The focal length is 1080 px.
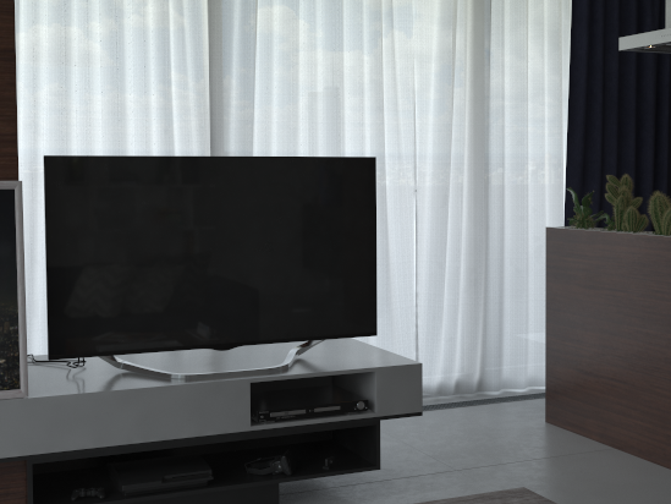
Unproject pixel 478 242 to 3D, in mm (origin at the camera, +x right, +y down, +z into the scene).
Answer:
(784, -51, 5874)

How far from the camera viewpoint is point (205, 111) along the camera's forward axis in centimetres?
533

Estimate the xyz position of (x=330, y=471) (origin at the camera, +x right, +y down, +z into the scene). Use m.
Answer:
(-0.02, 0.81, 4.01)

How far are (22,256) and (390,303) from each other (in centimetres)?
249

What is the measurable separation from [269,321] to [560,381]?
5.66 feet

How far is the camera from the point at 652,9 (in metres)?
6.13

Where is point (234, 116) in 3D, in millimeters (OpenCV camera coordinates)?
(-499, -671, 5405)

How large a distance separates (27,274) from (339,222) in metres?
1.70

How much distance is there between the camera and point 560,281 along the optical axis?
201 inches

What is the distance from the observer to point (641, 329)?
4531mm

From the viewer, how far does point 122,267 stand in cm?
389

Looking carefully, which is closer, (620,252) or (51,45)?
(620,252)

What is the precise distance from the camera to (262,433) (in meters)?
3.90

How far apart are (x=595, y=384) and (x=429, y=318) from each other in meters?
1.21

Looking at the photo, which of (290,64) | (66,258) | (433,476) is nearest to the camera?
(66,258)

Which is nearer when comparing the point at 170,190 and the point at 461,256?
the point at 170,190

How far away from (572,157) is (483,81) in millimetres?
697

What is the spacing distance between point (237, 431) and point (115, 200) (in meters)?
0.92

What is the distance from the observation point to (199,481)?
3.83 meters

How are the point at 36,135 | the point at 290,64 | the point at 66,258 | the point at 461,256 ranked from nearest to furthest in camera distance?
the point at 66,258, the point at 36,135, the point at 290,64, the point at 461,256

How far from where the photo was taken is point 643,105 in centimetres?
618

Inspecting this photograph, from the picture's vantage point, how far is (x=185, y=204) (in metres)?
3.95

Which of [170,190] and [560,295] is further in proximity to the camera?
[560,295]
